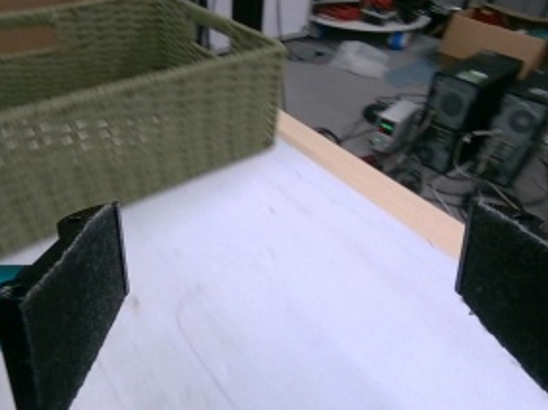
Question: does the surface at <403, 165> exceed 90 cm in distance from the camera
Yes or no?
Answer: Yes

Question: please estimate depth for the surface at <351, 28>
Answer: 260.9 cm

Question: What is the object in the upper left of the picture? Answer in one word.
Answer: Basket

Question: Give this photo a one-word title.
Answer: Workspace

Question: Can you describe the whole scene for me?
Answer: A gripper with two dark, fuzzy-looking fingers is held over a white tabletop with a light wood edge, and a woven green basket with handle openings sits on the table. Beyond the table, the floor is cluttered with black electronic equipment, tangled cables and a cardboard box. The image is slightly blurry.

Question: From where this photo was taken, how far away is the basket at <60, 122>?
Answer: 30.6 cm

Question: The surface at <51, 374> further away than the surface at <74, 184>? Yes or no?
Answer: No

